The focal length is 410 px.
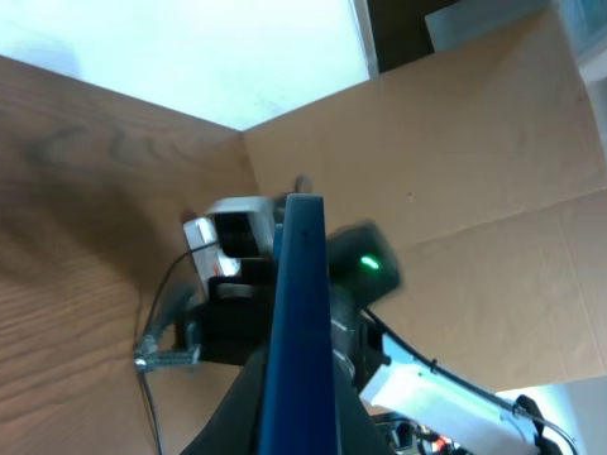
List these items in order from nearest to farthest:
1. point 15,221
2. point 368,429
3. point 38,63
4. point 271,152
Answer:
point 368,429, point 15,221, point 38,63, point 271,152

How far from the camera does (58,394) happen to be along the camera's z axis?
1.210 feet

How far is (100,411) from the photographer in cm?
40.7

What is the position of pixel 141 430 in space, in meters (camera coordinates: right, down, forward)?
(-0.179, 0.224, 0.448)

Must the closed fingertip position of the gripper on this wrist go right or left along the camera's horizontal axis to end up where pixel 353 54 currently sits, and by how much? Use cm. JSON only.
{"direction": "right", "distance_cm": 9.7}

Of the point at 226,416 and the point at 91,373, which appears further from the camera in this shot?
the point at 91,373

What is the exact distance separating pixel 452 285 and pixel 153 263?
70.4 centimetres

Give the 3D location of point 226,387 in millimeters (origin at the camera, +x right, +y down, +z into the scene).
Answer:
(-121, 253, 647)

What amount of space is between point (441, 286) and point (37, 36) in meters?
0.898

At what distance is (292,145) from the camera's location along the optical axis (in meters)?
1.048

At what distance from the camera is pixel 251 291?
1.060 ft

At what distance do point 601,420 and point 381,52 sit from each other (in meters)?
3.457

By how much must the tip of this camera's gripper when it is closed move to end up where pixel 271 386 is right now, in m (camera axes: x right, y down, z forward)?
(-0.003, -0.007, -0.027)

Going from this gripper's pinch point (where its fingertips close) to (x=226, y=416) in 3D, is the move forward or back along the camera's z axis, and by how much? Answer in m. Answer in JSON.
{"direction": "back", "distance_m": 0.031}

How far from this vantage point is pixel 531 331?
0.950m

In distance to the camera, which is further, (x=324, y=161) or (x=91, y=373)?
(x=324, y=161)

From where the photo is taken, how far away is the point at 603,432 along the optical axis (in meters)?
3.064

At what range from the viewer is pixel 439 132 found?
0.942 metres

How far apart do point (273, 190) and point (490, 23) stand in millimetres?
624

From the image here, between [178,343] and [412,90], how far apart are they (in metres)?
0.824

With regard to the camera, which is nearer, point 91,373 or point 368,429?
point 368,429

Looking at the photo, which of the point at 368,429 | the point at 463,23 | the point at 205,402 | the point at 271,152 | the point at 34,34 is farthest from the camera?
the point at 271,152

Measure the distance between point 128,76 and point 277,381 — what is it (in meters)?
0.601

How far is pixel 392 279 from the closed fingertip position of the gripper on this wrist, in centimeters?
28.4

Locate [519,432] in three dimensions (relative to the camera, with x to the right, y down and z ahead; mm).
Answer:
(204, 195, 387)

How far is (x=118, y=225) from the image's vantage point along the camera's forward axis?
515 millimetres

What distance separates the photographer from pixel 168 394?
51.1 centimetres
